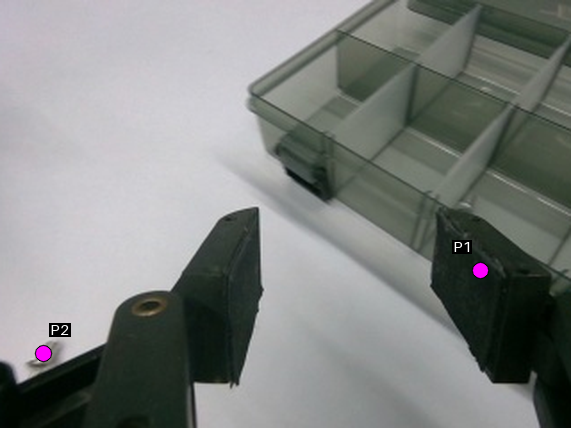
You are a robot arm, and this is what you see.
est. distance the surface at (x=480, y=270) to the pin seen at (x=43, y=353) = 16.3cm
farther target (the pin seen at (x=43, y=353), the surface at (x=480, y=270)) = the pin seen at (x=43, y=353)
